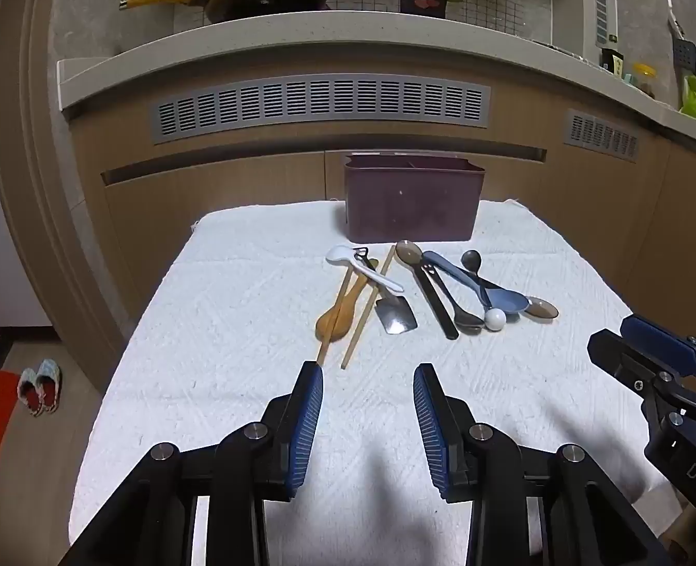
does the surface at (385,44) exceed 90 cm in distance from the camera
True or false? false
In this picture, how far from the camera is the surface at (444,369) in centimetres? No need to be exact. 25 cm or so.
How far is the surface at (375,164) from me, looking through this camera in centimetres? No need to be exact. Maybe 43 cm.
Could you figure out which of the surface at (433,344) and the surface at (487,41) is farther away? Probably the surface at (487,41).
